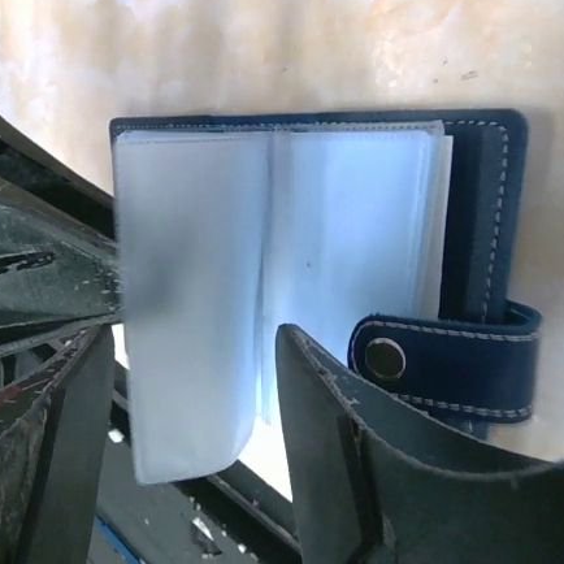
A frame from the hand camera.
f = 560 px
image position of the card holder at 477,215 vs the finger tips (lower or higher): Higher.
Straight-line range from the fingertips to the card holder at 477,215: 7.4 centimeters.
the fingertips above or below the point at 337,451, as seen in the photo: Above.
